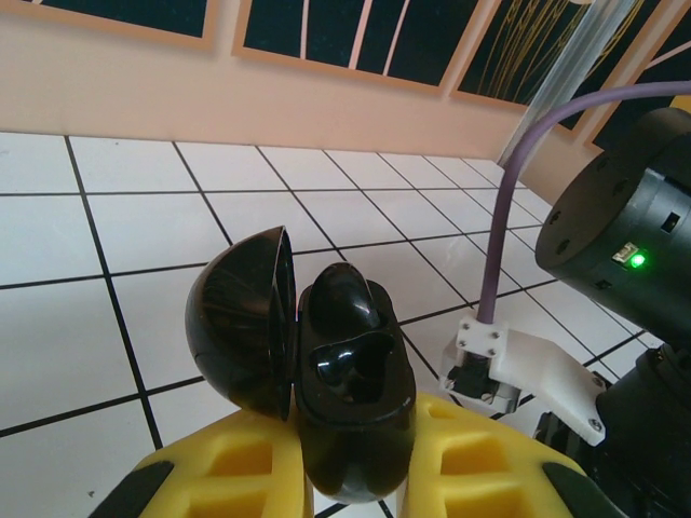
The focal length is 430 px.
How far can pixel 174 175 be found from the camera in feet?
1.367

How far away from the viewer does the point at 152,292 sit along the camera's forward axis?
0.298m

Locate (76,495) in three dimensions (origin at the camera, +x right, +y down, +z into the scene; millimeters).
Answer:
(-123, 108, 194)

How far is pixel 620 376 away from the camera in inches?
16.33

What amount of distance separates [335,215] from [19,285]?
28.5 cm

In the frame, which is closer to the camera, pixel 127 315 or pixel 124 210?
pixel 127 315

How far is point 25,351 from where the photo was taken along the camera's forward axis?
0.776 ft

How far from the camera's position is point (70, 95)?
38.8 cm

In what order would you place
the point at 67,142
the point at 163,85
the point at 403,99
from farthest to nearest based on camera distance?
the point at 403,99 → the point at 163,85 → the point at 67,142

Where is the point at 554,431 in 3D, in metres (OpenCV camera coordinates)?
(0.104, 0.083, 0.208)

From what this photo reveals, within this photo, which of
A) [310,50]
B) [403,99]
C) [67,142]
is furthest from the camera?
[403,99]

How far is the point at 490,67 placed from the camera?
0.657 metres

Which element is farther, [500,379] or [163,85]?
[163,85]

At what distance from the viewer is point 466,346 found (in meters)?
0.201

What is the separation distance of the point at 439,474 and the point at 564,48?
0.850 metres

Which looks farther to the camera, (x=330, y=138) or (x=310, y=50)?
(x=330, y=138)

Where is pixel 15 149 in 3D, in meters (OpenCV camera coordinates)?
(-0.283, -0.097, 0.365)

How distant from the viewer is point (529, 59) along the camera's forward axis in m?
0.693

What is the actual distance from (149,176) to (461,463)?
0.407 meters

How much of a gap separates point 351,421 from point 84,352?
0.793 ft

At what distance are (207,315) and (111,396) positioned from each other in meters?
0.210

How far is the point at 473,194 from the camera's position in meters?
0.650
